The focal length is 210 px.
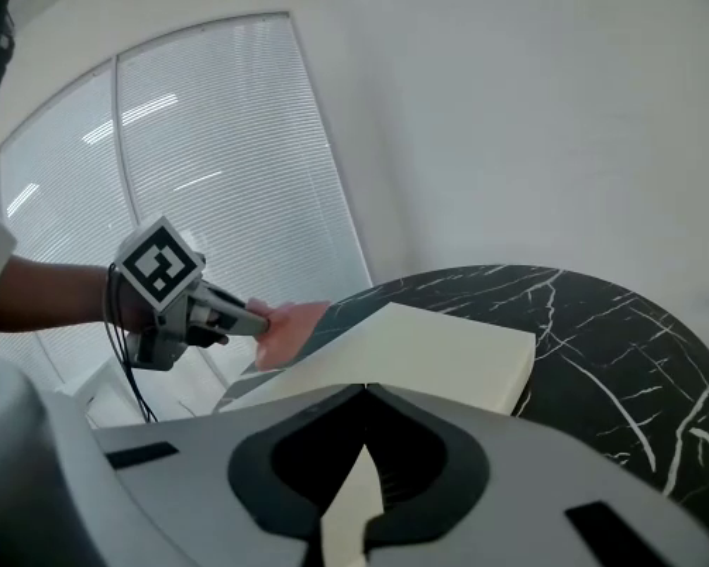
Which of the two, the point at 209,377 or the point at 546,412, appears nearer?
the point at 546,412

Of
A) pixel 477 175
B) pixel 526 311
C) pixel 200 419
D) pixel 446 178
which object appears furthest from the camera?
pixel 446 178

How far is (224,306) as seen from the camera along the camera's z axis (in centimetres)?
22.6

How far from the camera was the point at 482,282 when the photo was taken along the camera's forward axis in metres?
0.45

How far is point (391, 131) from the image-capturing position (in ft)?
3.27

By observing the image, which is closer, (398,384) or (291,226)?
(398,384)

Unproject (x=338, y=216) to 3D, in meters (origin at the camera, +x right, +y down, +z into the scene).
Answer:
(-0.093, -0.389, 1.203)

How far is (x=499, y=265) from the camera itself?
19.16 inches

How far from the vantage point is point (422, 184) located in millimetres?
984

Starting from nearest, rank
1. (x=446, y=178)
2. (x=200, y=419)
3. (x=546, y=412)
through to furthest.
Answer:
(x=200, y=419) → (x=546, y=412) → (x=446, y=178)

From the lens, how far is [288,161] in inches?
40.86

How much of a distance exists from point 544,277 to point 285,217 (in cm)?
113.3

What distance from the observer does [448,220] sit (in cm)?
93.3

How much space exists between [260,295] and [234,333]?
3.170 ft

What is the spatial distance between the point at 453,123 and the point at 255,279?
119.3cm

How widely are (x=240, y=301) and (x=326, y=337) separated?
0.22m

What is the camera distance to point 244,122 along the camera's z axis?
90.3cm

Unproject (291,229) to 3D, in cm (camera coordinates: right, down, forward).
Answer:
(-34.8, -29.5, 112.5)

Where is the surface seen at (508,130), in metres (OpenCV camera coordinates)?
(0.494, -0.503, 0.501)

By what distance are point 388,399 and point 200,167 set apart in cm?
130.2

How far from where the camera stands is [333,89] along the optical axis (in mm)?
982

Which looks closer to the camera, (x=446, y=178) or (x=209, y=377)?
(x=446, y=178)

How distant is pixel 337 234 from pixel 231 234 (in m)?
0.58
